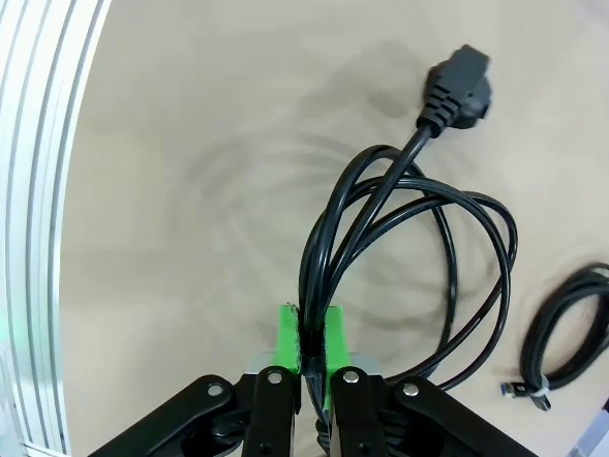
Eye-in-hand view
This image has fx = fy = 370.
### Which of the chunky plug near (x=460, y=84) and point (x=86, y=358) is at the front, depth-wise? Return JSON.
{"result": "chunky plug near (x=460, y=84)"}

